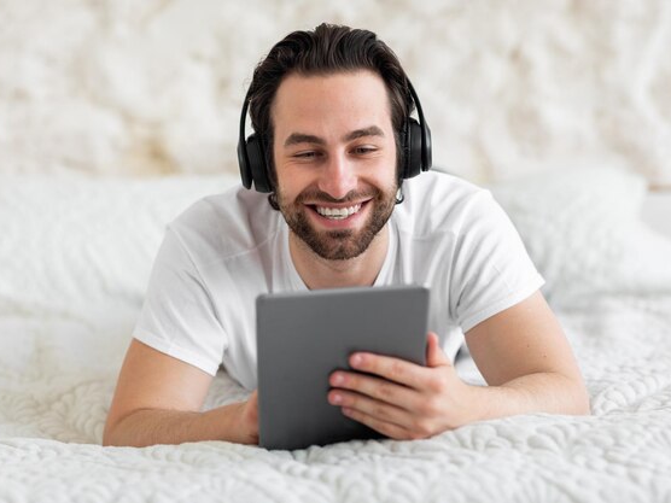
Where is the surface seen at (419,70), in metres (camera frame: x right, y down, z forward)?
(0.24, -0.51, 2.41)

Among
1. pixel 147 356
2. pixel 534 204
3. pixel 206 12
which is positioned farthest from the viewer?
pixel 206 12

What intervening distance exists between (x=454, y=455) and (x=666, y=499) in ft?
0.68

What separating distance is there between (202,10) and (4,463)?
5.39ft

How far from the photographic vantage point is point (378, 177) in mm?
1189

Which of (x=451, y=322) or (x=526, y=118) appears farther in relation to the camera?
(x=526, y=118)

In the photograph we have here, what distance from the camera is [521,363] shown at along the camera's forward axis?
1179 mm

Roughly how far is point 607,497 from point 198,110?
1773 mm

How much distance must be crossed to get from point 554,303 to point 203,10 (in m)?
1.23

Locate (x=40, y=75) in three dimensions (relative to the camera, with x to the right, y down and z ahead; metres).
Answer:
(-0.79, -0.47, 2.25)

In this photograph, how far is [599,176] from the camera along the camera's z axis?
2107mm

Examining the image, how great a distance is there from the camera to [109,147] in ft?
7.56

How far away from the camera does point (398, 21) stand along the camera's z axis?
2.39 metres

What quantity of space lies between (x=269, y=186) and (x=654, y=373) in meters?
0.65

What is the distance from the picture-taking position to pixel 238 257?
1.30 metres

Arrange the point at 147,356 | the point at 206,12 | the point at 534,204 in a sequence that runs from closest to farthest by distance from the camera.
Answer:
the point at 147,356 < the point at 534,204 < the point at 206,12

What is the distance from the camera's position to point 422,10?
2.39 metres

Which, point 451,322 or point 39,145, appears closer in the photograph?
point 451,322

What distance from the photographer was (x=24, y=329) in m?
1.67

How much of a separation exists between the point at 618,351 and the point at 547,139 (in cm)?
111

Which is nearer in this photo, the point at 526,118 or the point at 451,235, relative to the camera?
the point at 451,235

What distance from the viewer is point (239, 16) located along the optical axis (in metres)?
2.32

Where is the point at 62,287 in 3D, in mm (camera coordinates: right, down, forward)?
(-587, 78, 1811)
